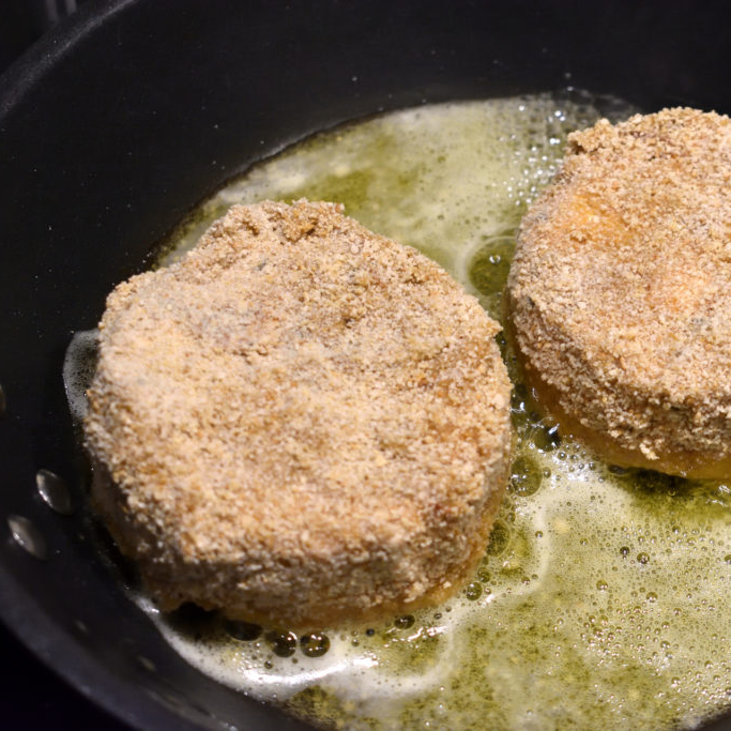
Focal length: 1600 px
1. Which has the larger depth value, the surface at 707,253 or the surface at 391,57?
the surface at 391,57
2. Work out how far the round breaded cheese patty at 299,421 is from the surface at 497,15. [inches]
approx. 5.7 in
3. what depth is the round breaded cheese patty at 299,421 at
[inches]
approx. 13.1 in
4. Any idea how far the surface at 707,253 is from the surface at 391,57, in inches?
approx. 4.5 in
5. Can you tell if the surface at 497,15 is closer to the camera than the surface at 386,375? Return a boolean.
false
